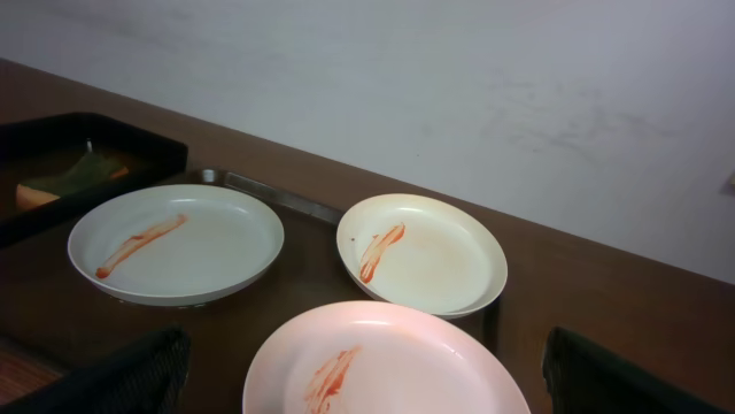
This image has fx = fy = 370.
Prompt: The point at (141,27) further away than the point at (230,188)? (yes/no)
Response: Yes.

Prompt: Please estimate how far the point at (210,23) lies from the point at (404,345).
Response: 607 mm.

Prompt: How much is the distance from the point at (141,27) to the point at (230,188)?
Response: 410 mm.

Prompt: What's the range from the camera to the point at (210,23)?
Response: 630 mm.

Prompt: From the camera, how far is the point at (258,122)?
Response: 679 mm.

